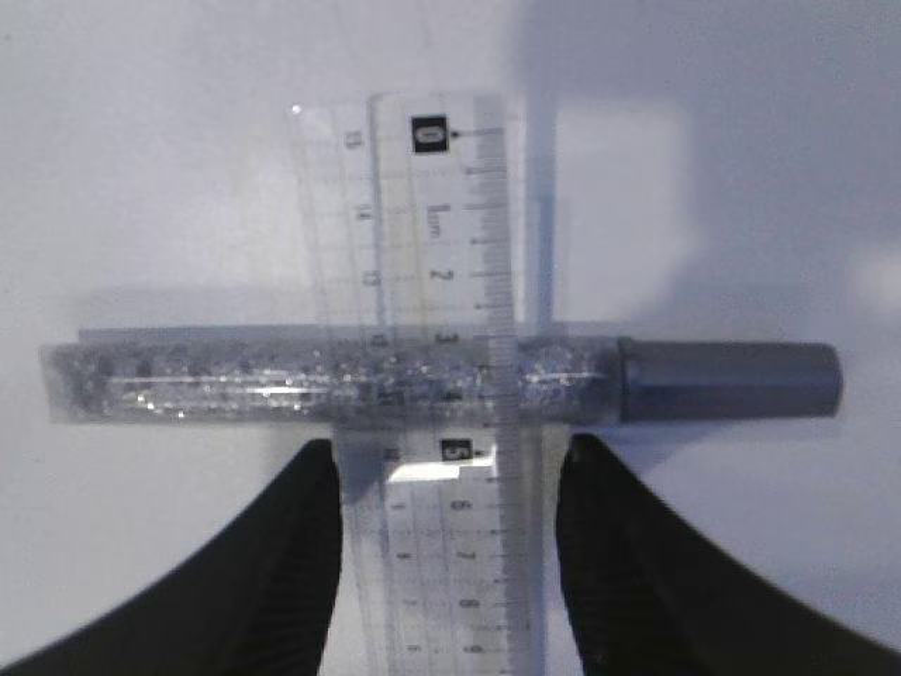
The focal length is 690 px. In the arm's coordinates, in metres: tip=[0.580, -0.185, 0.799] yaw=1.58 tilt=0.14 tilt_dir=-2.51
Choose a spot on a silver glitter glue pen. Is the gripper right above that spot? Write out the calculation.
Silver glitter glue pen: pixel (324, 380)
Spot straight below the gripper: (447, 455)
Gap right in the image ≈ -0.021 m
Gap up in the image ≈ 0.014 m
Image right, in the arm's axes = (cos(yaw), sin(yaw)) = (cos(1.58), sin(1.58)) = (-0.009, 1.000)
Image up, in the arm's axes = (-sin(yaw), cos(yaw)) = (-1.000, -0.009)
Move = gap right × image right + gap up × image up = -0.021 × (-0.009, 1.000) + 0.014 × (-1.000, -0.009) = (-0.014, -0.021) m
Target = tip + move = (0.580, -0.185) + (-0.014, -0.021) = (0.566, -0.206) m
Length of the move = √((-0.014)² + (-0.021)²) = 0.025 m
Lined up (within 0.02 m)? 0.025 ≥ 0.02, so no
